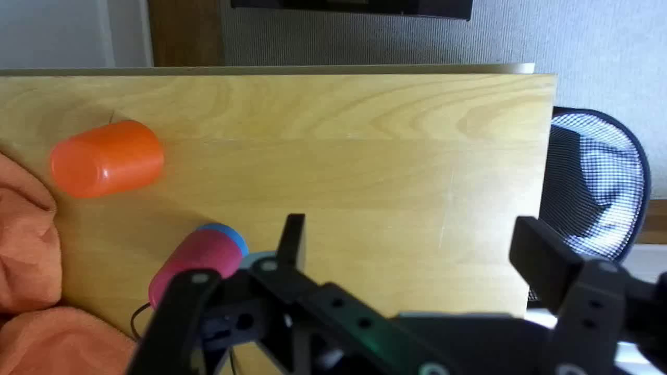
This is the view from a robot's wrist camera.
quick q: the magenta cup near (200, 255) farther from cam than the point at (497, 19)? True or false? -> False.
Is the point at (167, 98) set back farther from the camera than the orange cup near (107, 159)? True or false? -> True.
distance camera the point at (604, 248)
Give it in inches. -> The depth is 31.7 in.
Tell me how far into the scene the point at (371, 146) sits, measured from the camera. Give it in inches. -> Roughly 16.2 in from the viewpoint.
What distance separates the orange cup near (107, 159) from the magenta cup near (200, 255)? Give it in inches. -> Somewhere around 4.9 in.
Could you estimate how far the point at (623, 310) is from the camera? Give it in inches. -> I'd estimate 3.5 in.
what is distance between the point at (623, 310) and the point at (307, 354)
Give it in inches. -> Close to 3.0 in.
